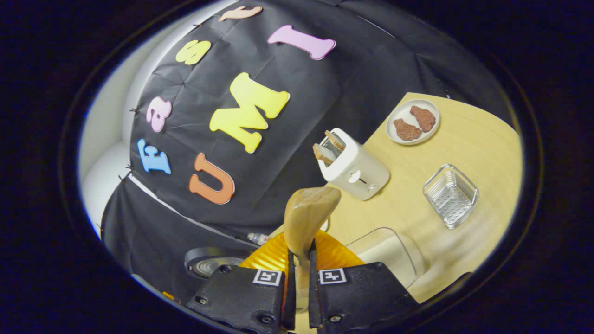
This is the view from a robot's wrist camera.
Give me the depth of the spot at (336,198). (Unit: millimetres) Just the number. 87
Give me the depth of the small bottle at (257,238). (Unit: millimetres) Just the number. 566
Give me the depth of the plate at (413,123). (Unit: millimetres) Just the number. 357
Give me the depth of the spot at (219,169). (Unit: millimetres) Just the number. 737
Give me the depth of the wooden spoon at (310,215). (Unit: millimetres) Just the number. 86
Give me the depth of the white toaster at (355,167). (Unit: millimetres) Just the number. 334
